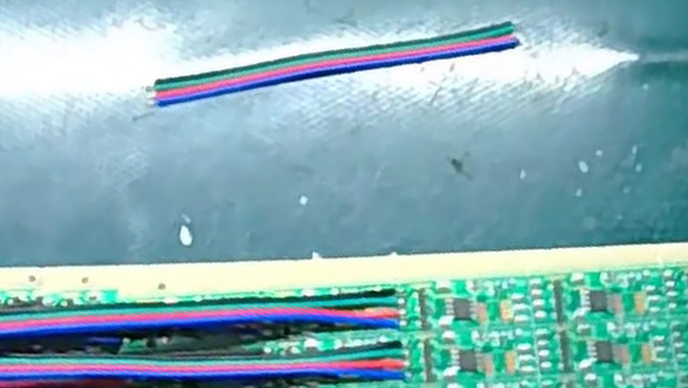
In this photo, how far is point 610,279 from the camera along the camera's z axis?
0.225 m

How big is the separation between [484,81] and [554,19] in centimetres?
2.6

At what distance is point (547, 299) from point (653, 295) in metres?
0.026

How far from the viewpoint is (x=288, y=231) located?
0.752ft

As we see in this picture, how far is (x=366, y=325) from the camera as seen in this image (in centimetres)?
21.7

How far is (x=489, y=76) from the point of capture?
243 mm

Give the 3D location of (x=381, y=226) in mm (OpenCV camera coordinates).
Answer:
(9, 8, 232)

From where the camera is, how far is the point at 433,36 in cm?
24.6

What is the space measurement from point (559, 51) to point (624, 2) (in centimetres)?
2.3

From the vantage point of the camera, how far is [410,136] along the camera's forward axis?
23.8 cm

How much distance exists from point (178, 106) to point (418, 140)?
0.204ft

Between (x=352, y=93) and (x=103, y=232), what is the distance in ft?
0.238

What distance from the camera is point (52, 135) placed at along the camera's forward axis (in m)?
0.231

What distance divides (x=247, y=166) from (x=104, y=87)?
42 millimetres

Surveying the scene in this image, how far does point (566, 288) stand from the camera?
0.223 meters

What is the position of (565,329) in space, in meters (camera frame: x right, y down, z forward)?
(0.052, 0.032, 0.221)

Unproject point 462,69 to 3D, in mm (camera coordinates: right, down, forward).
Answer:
(31, -32, 243)

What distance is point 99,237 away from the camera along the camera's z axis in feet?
0.734
